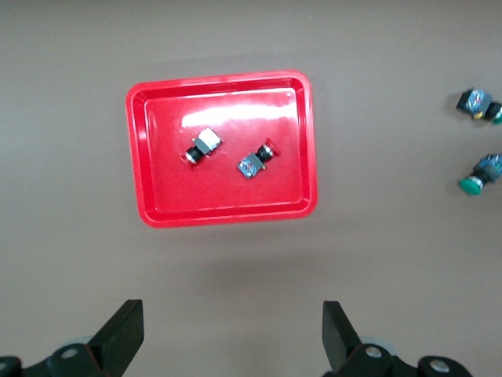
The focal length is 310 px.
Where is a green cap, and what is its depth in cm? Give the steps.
Position in the image: (471, 184)
Opposite edges: (465, 178), (480, 193)
Apparent size = √((480 - 465)² + (193 - 178)²) = 21 px
True size ≈ 3.6 cm
Distance = focal length · true size / apparent size = 310 · 3.6 / 21 = 53.1 cm
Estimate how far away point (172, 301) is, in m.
0.610
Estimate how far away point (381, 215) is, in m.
0.583
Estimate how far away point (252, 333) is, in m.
0.614
